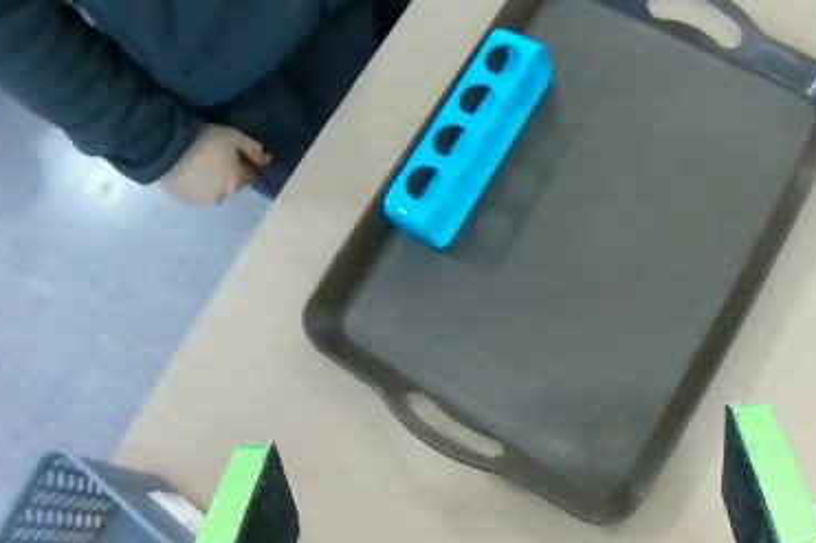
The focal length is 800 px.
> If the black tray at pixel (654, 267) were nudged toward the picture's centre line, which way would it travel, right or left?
Left.
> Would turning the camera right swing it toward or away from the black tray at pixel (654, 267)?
Toward.
